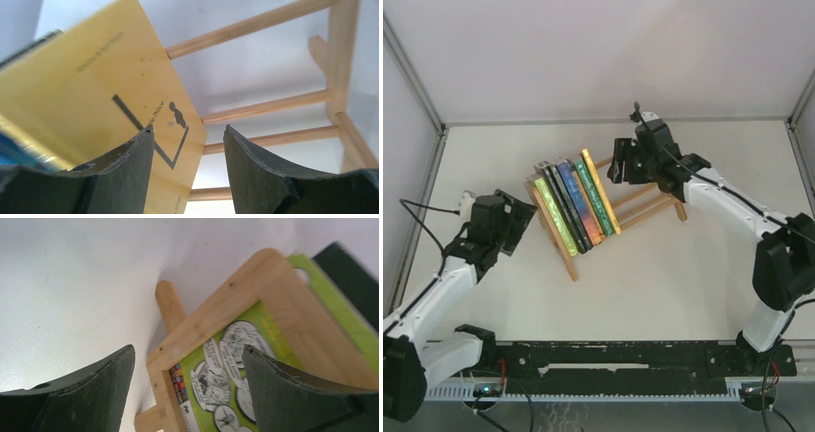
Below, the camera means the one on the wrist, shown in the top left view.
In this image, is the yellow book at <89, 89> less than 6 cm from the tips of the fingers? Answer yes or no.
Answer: No.
